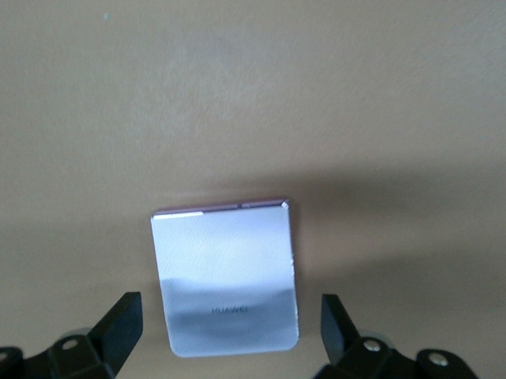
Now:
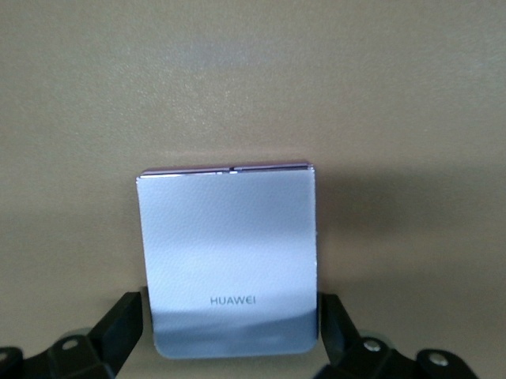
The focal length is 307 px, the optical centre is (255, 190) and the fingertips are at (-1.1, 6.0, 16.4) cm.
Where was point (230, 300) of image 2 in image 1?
[227, 309]
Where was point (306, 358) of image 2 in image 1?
[294, 354]
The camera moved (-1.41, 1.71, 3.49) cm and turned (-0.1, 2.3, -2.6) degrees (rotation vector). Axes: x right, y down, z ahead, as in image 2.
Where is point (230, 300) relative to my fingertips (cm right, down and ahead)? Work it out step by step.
Same point in image 1: (227, 309)
Lens distortion: small
Corrected for the turn = (227, 309) rotated by (0.1, -2.3, 2.6) degrees = (209, 307)
Shift in x = 209 - 230 = -21 px
Pixels from centre = 209 - 255 = -46 px
Depth = (focal length · move right - pixels from centre · move ahead) / shift = (307 · (-1.41) - (-46) · 3.49) / (-21) = (-432.87 - (-160.54)) / (-21) = -272.33 / (-21) = 13.0 cm
Right of the camera = (x - centre x) · depth / focal length = (230 - 255) · 13.0 / 307 = -1.1 cm
Down from the camera = (y - centre y) · depth / focal length = (300 - 190) · 13.0 / 307 = 4.7 cm
From the fingertips = (right, down, depth) - fingertips = (-1.1, 4.7, 13.0) - (-1.1, 6.0, 16.4) = (0.0, -1.3, -3.4) cm
Between the fingers? maybe
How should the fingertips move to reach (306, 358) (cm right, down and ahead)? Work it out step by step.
Same point in image 1: (294, 354)
Lens distortion: small
Corrected for the turn = (294, 354) rotated by (0.1, -2.3, 2.6) degrees = (274, 354)
Shift in x = 274 - 306 = -32 px
Pixels from centre = 274 - 255 = 19 px
Depth = (focal length · move right - pixels from centre · move ahead) / shift = (307 · (-1.41) - 19 · 3.49) / (-32) = (-432.87 - 66.31) / (-32) = -499.18 / (-32) = 15.6 cm
Right of the camera = (x - centre x) · depth / focal length = (306 - 255) · 15.6 / 307 = 2.6 cm
Down from the camera = (y - centre y) · depth / focal length = (358 - 190) · 15.6 / 307 = 8.5 cm
From the fingertips = (right, down, depth) - fingertips = (2.6, 8.5, 15.6) - (-1.1, 6.0, 16.4) = (3.7, 2.5, -0.8) cm
Between the fingers? no
